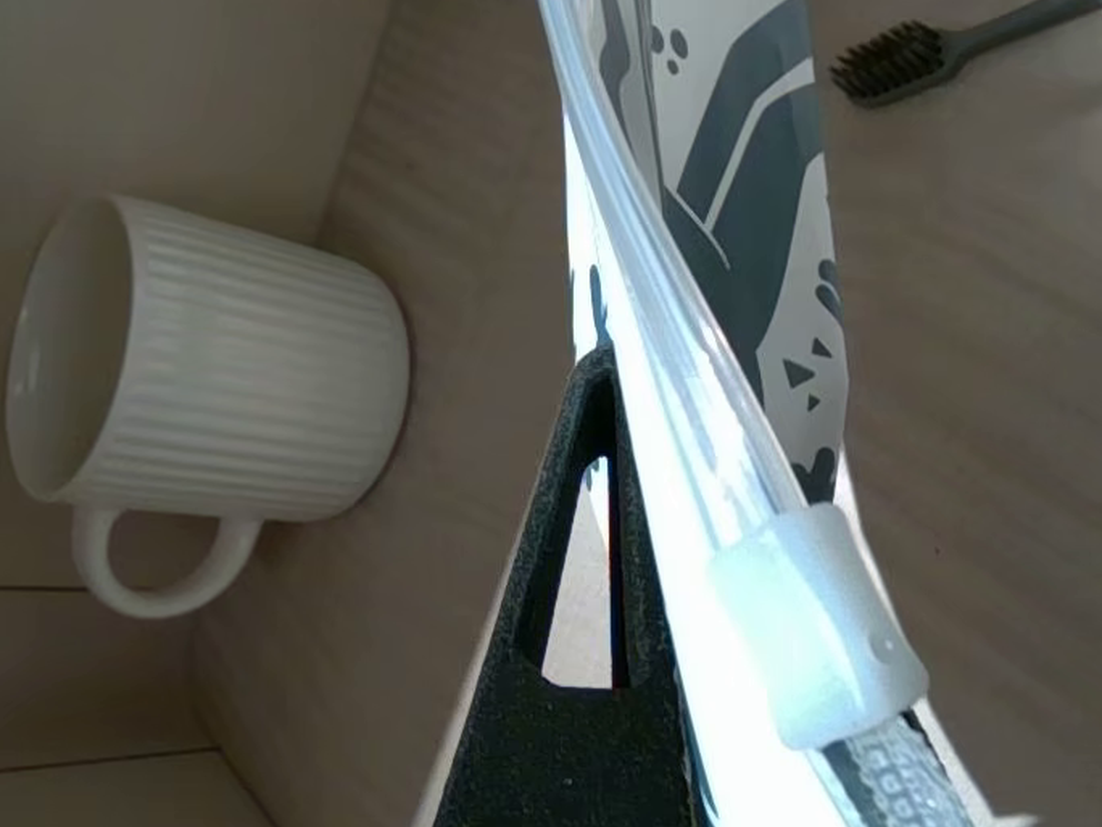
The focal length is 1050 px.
(1) Tell me if the ribbed white mug at (213,349) is wider than 2.2 inches. (yes/no)
Solution: yes
